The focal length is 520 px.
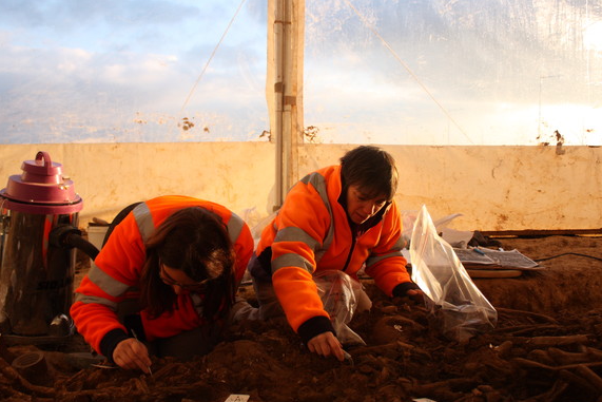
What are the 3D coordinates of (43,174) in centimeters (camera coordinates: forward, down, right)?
(255, -13, -127)

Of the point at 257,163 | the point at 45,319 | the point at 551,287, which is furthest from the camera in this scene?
the point at 257,163

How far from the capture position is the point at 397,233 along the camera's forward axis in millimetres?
2733

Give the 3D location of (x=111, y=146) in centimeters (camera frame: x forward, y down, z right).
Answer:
(471, -50, -173)

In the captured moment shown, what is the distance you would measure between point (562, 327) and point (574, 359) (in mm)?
458

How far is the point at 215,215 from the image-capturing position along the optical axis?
6.15 feet

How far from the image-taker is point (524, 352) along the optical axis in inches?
75.9

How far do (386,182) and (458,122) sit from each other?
115 inches

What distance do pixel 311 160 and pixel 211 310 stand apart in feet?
8.80

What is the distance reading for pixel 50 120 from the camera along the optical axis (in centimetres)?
470

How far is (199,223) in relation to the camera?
69.8 inches

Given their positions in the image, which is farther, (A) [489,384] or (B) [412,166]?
(B) [412,166]

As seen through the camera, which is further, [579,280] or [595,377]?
[579,280]

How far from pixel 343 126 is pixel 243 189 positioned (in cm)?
108

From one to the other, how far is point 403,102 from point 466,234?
1.40 m

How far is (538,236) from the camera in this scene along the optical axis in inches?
190

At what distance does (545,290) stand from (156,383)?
8.72 feet

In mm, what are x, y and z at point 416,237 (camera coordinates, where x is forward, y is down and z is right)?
(2526, 180, 565)

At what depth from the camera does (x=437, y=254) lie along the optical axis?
8.43ft

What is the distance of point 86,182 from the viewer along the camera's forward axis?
4.74 m

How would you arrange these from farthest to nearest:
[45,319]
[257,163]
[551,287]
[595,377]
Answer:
[257,163]
[551,287]
[45,319]
[595,377]

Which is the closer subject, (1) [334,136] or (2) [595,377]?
(2) [595,377]

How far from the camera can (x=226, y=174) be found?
4708mm
